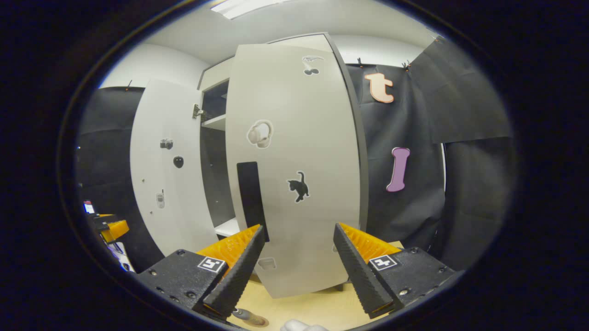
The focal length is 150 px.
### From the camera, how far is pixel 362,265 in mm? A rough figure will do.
68

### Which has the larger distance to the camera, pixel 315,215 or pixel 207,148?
pixel 207,148

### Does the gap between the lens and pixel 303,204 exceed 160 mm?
Yep.

